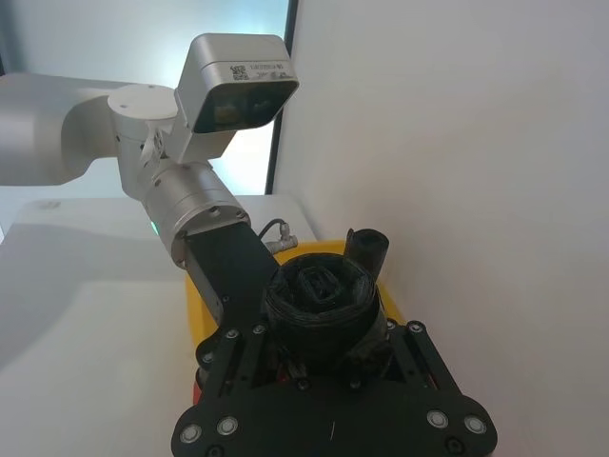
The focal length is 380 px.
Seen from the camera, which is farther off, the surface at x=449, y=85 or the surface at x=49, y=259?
surface at x=49, y=259
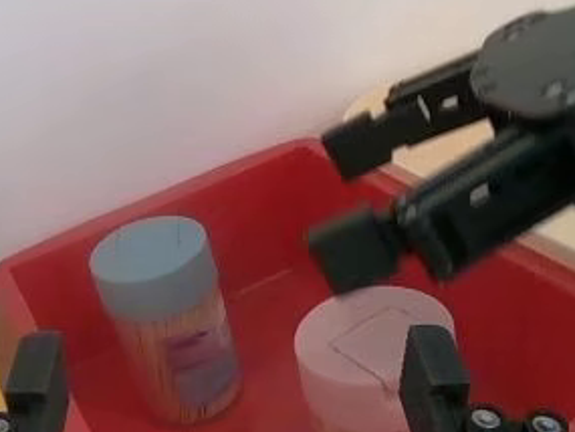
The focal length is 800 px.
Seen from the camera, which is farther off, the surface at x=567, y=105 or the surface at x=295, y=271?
surface at x=295, y=271
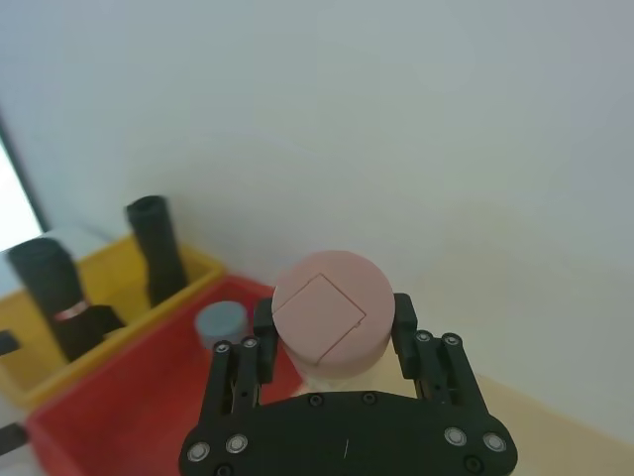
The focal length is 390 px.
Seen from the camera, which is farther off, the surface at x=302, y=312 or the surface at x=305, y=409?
surface at x=302, y=312
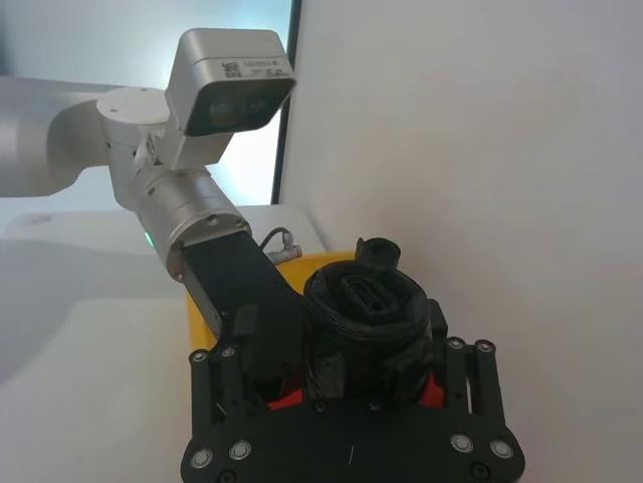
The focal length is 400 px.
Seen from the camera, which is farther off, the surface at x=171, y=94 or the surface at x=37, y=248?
surface at x=37, y=248
